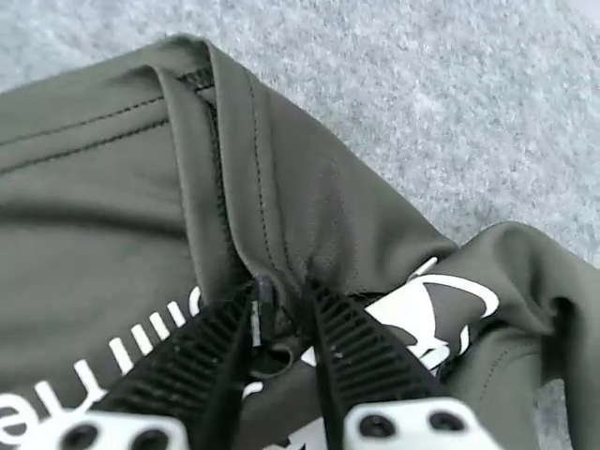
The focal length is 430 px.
how far away is the olive shirt located at x=141, y=217 from the camera in this shot
[meters] ~0.115m.
Work out how far point x=466, y=112 is from the camera's viewpoint. [meters] ~0.188m.
Please verify whether the lens is less than 0.26m from point x=197, y=135. Write 1 for yes and 0 for no. 1
